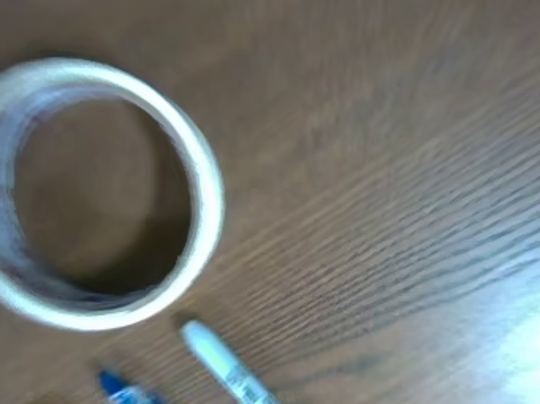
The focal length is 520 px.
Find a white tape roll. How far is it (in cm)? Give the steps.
Position in the image: (49, 83)
Opposite edges: (0, 301), (152, 89)
Apparent size = sqrt((152 - 0)^2 + (301 - 89)^2) = 261 px
Actual size: about 9.1 cm
Depth = focal length * actual size / apparent size = 520 * 9.1 / 261 = 18.1 cm
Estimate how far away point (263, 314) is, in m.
0.210
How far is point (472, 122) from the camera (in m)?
0.196
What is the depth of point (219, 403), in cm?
21.8
